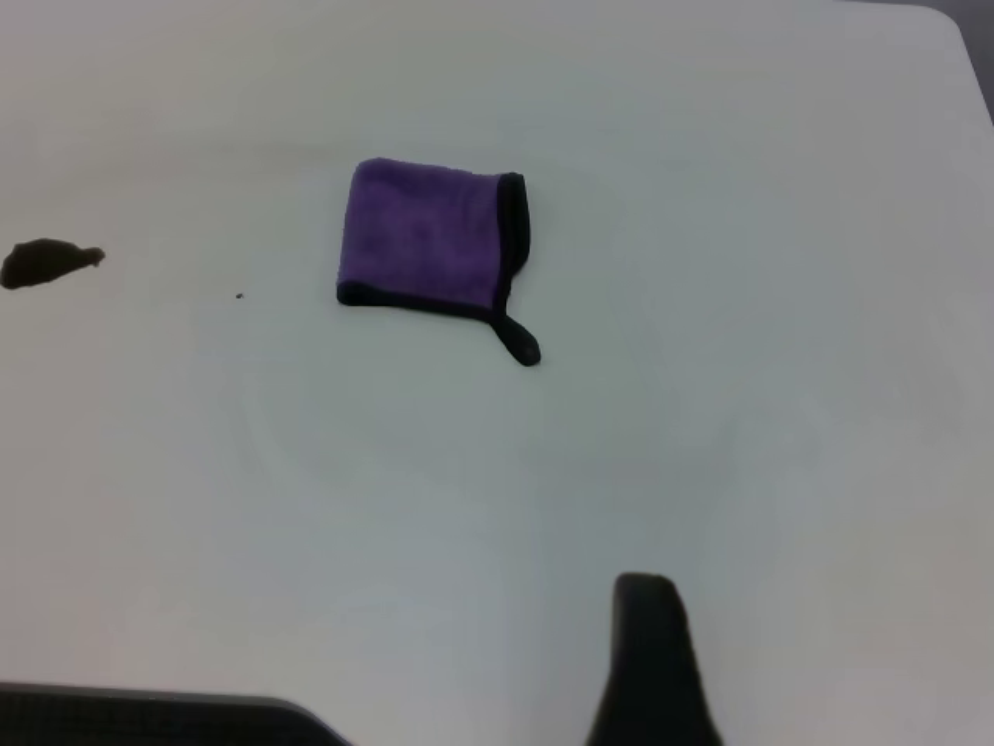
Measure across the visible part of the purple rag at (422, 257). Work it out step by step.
Actual size: about 11.4 cm
Edge pixels: (343, 248), (519, 269)
Size in the image = sqrt((519 - 343)^2 + (269 - 248)^2) = 177 px
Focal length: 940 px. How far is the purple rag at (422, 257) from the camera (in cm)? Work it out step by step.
Depth = focal length * actual size / size in the image = 940 * 11.4 / 177 = 60.5 cm
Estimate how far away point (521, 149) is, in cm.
67.6
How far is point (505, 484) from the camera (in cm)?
53.0
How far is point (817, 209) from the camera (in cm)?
64.7
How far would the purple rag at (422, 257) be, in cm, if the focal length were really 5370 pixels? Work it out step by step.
Depth = focal length * actual size / size in the image = 5370 * 11.4 / 177 = 345.9 cm
